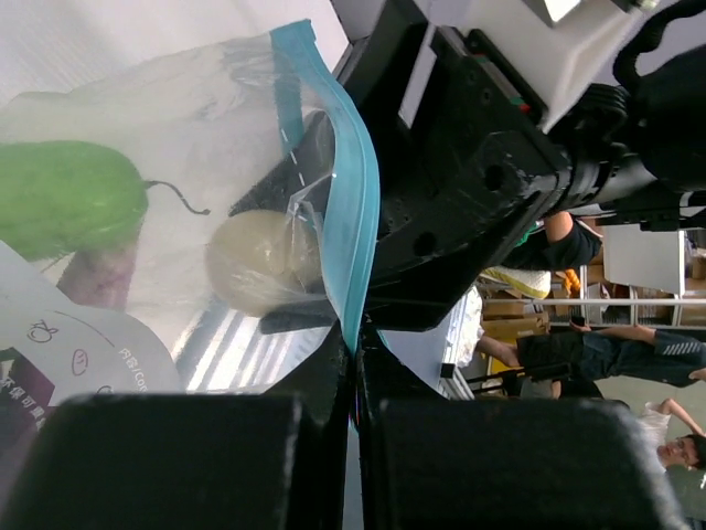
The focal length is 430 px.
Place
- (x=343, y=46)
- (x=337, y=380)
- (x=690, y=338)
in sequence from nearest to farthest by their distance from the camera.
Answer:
1. (x=337, y=380)
2. (x=343, y=46)
3. (x=690, y=338)

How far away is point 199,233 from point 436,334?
564mm

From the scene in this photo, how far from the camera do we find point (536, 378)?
2.858 m

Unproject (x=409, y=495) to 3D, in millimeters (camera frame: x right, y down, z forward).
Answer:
(4, 16, 31)

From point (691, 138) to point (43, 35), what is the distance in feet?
1.112

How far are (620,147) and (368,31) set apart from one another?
0.534m

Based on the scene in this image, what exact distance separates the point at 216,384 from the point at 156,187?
0.163m

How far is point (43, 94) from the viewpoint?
25.0 cm

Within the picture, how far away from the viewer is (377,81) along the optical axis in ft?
0.611

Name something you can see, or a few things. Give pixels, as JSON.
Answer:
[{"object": "zipper", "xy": [357, 210]}]

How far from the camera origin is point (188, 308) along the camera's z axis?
328 mm

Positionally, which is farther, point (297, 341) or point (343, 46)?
point (343, 46)

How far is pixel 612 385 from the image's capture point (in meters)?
3.020

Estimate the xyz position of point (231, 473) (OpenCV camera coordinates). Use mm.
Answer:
(-9, 15, 31)

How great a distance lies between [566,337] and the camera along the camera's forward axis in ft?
9.164

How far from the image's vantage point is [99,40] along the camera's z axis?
0.281 metres

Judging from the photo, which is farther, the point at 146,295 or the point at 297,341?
the point at 297,341

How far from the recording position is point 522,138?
14.0 centimetres
